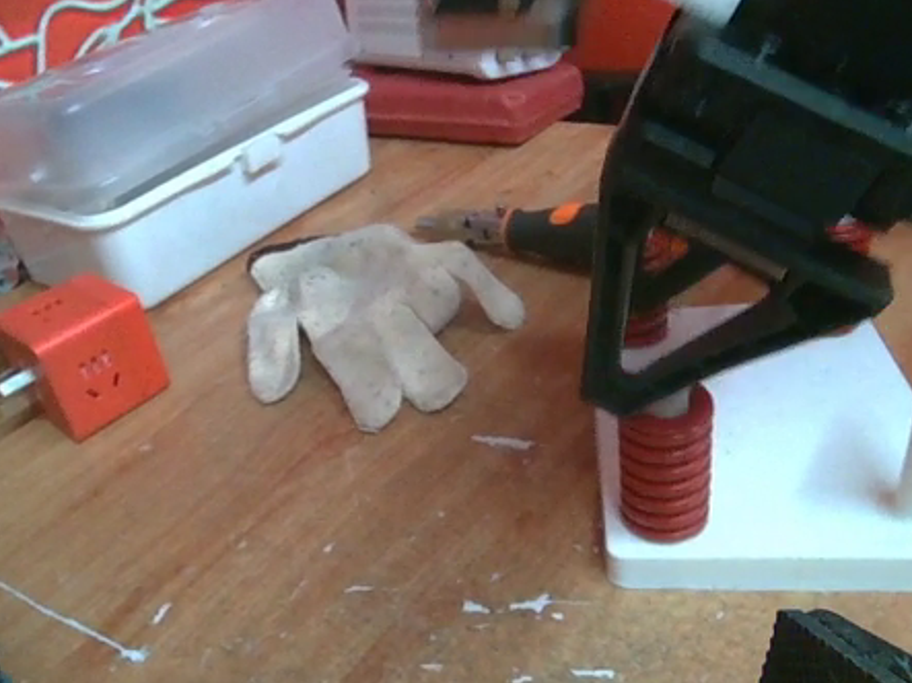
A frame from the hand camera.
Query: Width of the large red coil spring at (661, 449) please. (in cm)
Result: about 2.7 centimetres
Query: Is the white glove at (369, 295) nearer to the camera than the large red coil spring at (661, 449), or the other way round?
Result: the large red coil spring
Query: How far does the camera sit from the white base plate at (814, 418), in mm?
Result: about 307 millimetres
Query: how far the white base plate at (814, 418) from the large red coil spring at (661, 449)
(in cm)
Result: about 10.1 centimetres
